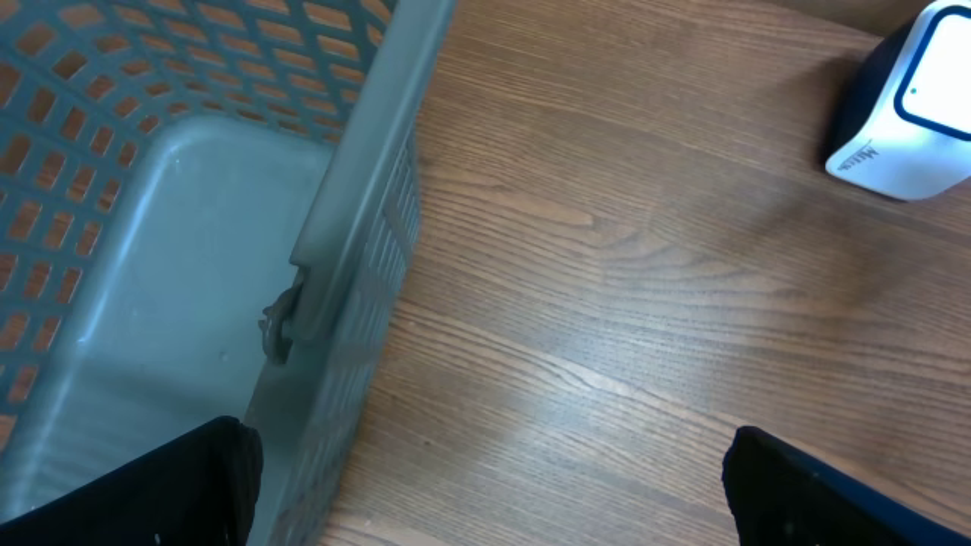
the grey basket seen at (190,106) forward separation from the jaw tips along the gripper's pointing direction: 0.336 m
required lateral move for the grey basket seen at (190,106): Left
